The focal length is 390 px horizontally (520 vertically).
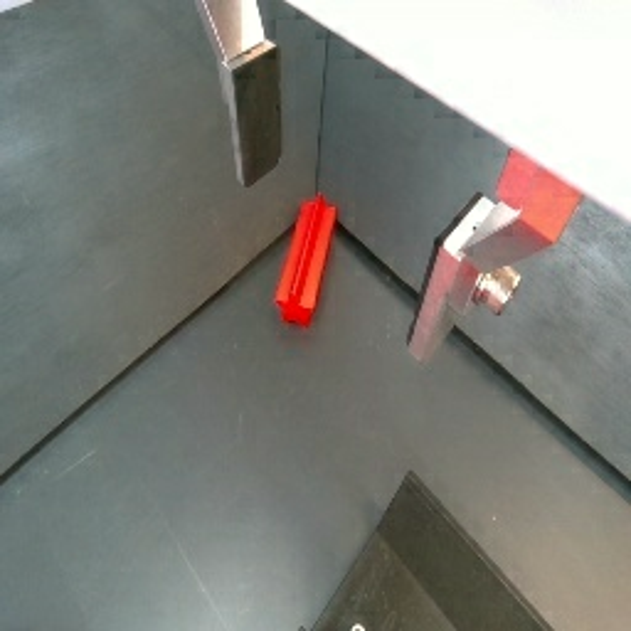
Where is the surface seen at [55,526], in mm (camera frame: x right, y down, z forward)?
(-177, 110, 268)

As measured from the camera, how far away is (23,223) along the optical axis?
27.8 centimetres

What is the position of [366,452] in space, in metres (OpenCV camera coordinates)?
(0.044, 0.077, 0.295)

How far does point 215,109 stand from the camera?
1.139 ft

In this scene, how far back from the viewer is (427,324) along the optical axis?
121mm

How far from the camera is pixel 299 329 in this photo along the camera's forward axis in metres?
0.347

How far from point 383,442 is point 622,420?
0.564ft

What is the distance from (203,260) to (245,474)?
14.8 centimetres

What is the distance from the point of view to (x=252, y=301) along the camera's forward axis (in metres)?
0.360

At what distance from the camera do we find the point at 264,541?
26.5 cm

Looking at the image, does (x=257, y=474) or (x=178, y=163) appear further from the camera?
(x=178, y=163)

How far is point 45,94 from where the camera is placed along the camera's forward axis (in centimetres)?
28.2

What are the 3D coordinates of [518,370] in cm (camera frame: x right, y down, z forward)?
(17.1, 3.2, 31.1)

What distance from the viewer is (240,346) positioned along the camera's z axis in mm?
338

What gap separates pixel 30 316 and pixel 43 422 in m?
0.061

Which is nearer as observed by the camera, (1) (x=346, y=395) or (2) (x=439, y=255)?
(2) (x=439, y=255)

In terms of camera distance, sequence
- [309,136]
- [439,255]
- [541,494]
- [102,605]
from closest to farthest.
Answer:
[439,255]
[102,605]
[541,494]
[309,136]

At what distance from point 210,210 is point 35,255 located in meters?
0.137

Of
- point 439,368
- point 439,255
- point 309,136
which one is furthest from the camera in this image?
point 309,136

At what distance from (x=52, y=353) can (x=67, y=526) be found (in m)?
0.096

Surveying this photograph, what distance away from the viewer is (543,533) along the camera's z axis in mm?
268

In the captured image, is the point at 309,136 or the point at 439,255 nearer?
the point at 439,255

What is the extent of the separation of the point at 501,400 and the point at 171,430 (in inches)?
10.51
